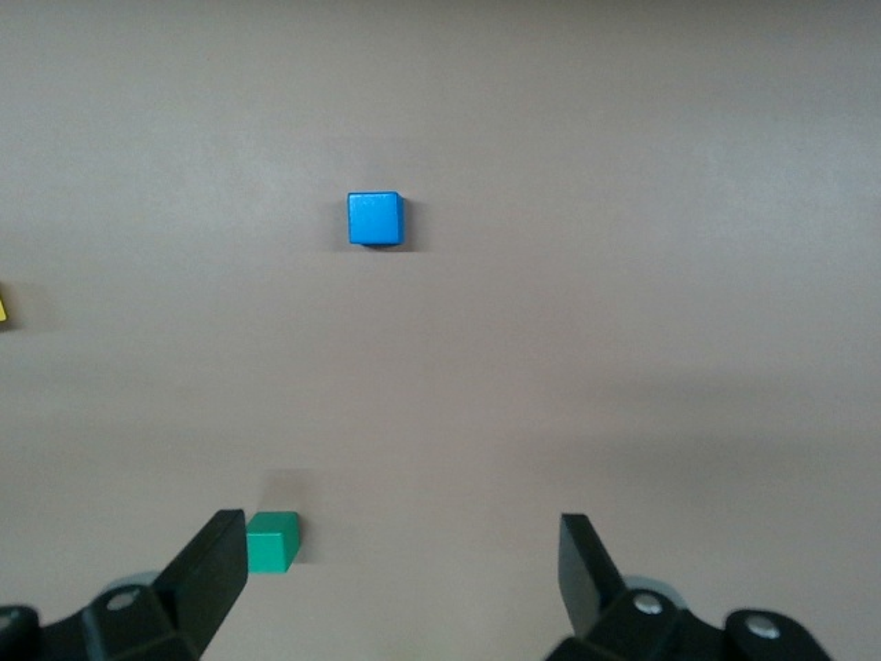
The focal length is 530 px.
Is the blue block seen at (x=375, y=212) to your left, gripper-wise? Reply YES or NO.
YES

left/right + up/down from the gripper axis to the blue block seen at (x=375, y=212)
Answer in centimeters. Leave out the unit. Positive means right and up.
(-5.3, 13.4)

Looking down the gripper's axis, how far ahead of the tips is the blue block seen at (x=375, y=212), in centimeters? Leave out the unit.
37.5

